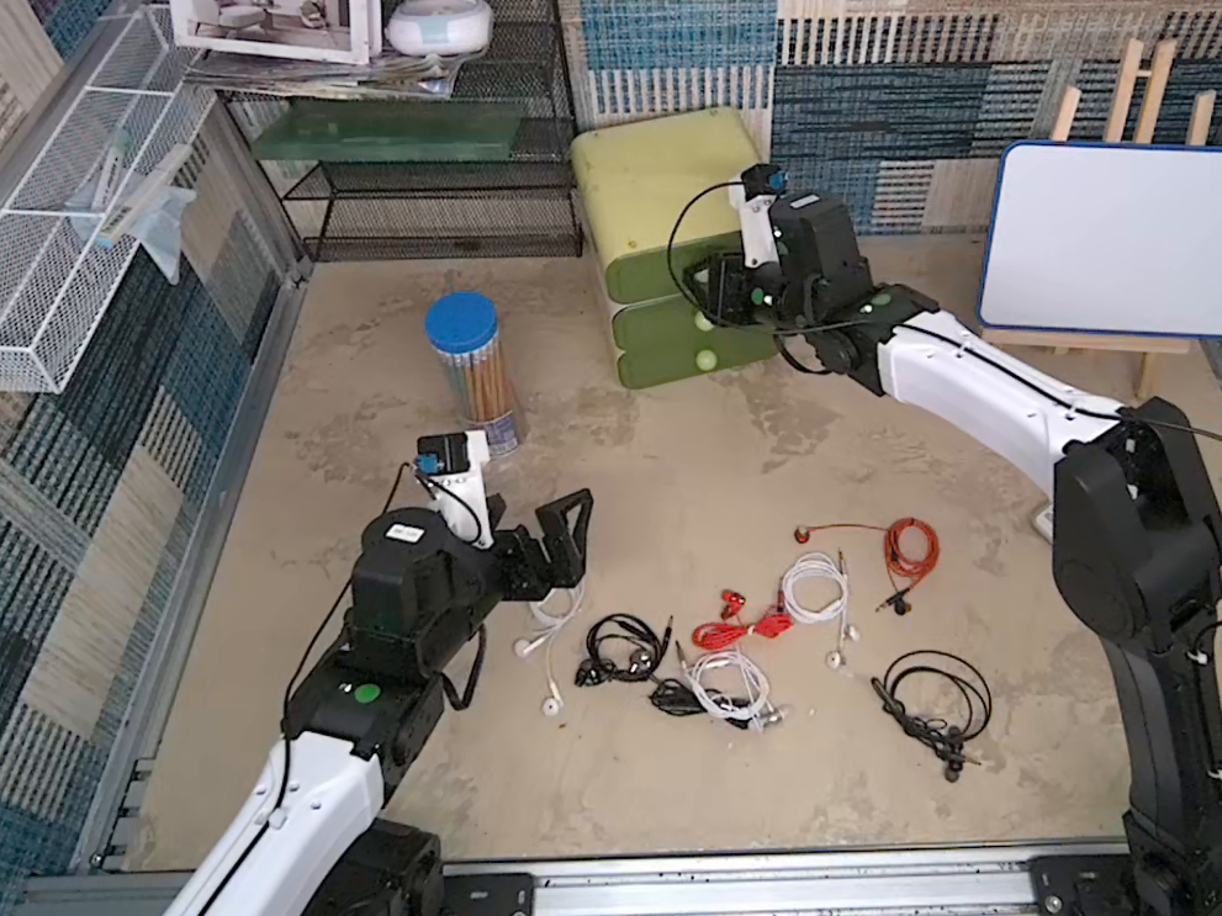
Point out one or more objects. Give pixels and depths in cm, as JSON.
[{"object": "black earphones", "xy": [942, 698], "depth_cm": 86.5}, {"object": "blue framed whiteboard", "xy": [1188, 242], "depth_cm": 97.6}, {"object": "black wire shelf rack", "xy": [480, 173], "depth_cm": 118.0}, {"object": "white wire basket", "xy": [21, 298], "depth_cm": 72.3}, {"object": "white oval device", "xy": [435, 26], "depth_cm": 87.9}]
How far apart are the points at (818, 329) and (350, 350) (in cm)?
65.3
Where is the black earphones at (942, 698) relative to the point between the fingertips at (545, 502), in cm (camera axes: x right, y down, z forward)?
36.0, 18.9, 4.1
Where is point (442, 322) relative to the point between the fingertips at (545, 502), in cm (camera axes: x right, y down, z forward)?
-11.2, -16.0, 7.2
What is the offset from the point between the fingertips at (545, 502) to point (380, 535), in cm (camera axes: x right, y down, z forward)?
-7.6, -1.4, -19.9
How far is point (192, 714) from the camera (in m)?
0.88
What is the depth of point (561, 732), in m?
0.85
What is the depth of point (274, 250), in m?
1.22
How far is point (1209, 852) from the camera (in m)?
0.65
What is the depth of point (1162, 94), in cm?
91.2
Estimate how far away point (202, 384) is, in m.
1.06
